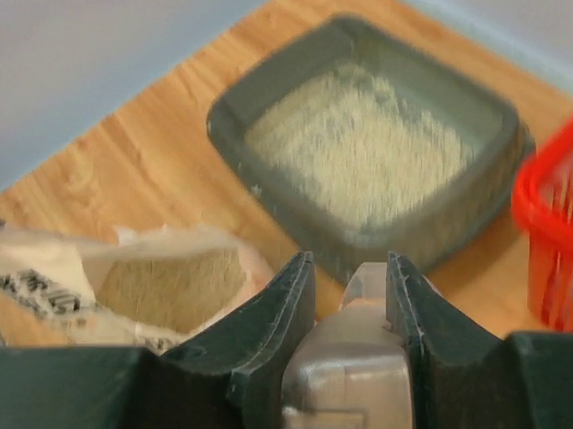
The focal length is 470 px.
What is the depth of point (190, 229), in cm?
57.5
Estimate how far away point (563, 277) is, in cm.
31.6
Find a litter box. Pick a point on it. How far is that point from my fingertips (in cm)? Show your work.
Where the fingertips would meet: pixel (328, 265), depth: about 14.9 cm
Litter box: pixel (431, 230), depth: about 41.1 cm
Ahead = object depth - fingertip depth = 41.1 - 14.9 = 26.2 cm
Right of the fingertips: about 7.9 cm
Down from the fingertips: about 0.1 cm
Straight-line distance = sqrt(ahead^2 + right^2 + down^2) = sqrt(26.2^2 + 7.9^2 + 0.1^2) = 27.4 cm
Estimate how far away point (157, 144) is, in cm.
66.1
